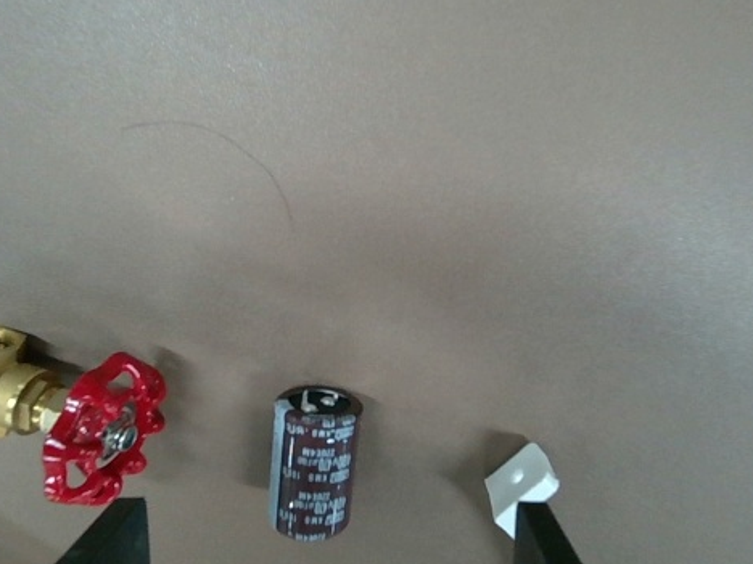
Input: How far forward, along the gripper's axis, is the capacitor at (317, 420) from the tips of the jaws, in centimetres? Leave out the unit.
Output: 4.1
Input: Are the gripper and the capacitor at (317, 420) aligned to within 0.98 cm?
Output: nope
